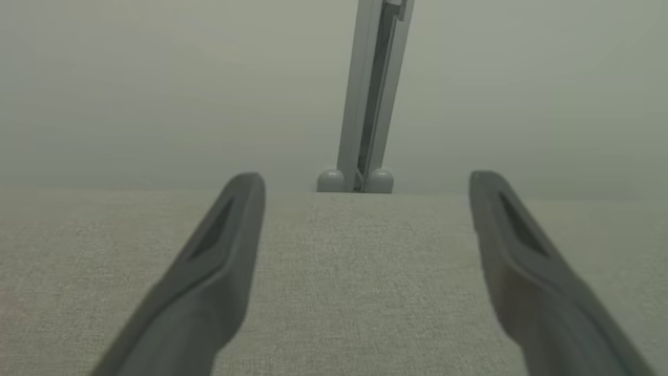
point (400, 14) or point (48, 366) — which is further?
point (400, 14)

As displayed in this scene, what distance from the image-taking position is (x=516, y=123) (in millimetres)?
762

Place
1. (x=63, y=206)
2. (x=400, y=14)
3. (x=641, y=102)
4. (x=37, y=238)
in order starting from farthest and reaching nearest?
(x=641, y=102) → (x=400, y=14) → (x=63, y=206) → (x=37, y=238)

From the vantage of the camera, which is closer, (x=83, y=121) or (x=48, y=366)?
(x=48, y=366)

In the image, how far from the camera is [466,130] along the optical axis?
76.6 centimetres

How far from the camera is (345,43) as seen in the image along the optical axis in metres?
0.666

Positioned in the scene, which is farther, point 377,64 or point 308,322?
point 377,64

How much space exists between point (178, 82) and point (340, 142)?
0.235 m

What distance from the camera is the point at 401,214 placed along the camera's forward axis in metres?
0.463

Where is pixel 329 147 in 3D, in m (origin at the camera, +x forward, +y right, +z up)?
(0.750, -0.006, 0.058)

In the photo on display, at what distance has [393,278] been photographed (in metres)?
0.370

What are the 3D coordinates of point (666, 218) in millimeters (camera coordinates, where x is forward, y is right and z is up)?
(505, 333, -33)

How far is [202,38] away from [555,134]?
0.533m

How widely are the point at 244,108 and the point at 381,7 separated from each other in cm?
22.8

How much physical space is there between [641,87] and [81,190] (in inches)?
29.46

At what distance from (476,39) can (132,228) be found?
502 mm

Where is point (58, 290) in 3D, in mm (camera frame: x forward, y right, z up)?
(333, -165, -60)

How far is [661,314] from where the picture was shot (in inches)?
14.18

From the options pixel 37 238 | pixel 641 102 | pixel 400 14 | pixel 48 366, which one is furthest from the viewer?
pixel 641 102

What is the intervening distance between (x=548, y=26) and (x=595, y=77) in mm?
115

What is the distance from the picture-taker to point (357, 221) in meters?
0.443

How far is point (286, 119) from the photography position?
71.9 cm

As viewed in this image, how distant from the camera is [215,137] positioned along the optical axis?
72.4 centimetres
